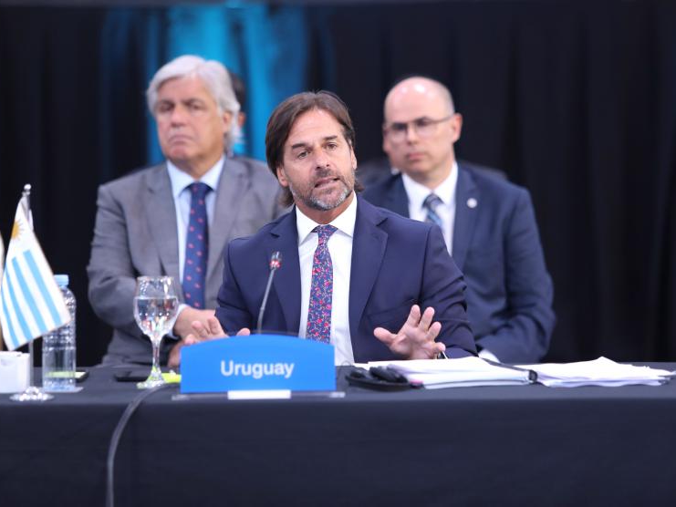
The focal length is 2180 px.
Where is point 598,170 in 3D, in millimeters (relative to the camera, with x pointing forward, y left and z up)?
(10972, -1313, 420)

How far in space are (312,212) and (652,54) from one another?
505 centimetres

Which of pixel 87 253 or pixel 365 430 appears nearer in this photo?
pixel 365 430

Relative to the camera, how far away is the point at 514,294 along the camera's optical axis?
336 inches

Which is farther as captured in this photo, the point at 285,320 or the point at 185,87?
the point at 185,87

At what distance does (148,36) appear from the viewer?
11510 millimetres

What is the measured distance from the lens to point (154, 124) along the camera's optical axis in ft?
37.9

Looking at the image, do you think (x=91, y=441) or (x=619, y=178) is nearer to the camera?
(x=91, y=441)

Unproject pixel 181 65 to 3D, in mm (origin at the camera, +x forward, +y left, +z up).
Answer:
(8663, 622, 747)

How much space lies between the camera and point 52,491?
437cm

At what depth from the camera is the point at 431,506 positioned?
14.2ft

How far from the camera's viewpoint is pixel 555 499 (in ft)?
14.1

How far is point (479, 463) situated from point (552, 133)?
6.94m

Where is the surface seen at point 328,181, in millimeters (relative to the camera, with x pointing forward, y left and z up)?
(6192, 26, 203)

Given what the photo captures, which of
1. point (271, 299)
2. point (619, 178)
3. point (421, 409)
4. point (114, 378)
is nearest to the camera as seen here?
point (421, 409)

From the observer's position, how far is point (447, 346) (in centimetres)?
602

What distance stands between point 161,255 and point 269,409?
3.84 metres

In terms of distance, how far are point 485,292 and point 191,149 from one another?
126cm

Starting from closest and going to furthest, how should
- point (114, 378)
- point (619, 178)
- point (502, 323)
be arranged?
point (114, 378) < point (502, 323) < point (619, 178)

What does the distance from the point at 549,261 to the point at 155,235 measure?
3492mm

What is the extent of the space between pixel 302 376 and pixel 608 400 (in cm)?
66

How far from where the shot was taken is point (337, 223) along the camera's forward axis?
6.29 m

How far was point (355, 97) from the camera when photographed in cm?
1127
